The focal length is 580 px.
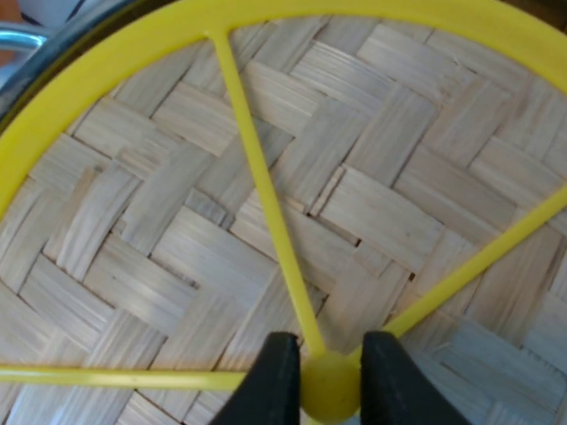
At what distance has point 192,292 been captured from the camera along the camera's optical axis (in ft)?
0.48

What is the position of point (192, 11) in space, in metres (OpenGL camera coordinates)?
(-0.024, 0.052, -0.154)

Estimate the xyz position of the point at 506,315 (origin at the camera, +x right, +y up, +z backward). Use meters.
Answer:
(0.053, -0.024, -0.135)

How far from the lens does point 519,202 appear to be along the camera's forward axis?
0.441 ft

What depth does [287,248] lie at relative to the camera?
0.456 feet

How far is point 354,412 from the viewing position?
11.7cm

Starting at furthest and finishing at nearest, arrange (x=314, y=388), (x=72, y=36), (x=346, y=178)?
(x=72, y=36), (x=346, y=178), (x=314, y=388)

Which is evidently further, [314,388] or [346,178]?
[346,178]

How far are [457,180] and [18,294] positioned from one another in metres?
0.12

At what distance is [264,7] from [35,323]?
103mm

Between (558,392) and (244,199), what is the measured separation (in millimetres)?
86

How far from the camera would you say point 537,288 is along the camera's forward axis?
0.14 meters

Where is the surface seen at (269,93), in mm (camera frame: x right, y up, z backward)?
(-4, 30, -148)

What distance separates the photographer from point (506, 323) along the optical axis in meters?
0.14

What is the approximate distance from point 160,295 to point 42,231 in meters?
0.04

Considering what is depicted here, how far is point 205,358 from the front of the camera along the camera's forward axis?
0.471ft

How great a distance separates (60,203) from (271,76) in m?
0.06

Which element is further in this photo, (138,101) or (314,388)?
(138,101)

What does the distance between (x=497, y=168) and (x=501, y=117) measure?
0.040 ft

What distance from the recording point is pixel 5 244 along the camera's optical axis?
160 mm

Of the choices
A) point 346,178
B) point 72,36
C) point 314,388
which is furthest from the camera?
point 72,36

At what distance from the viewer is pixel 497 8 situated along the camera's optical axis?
0.461ft
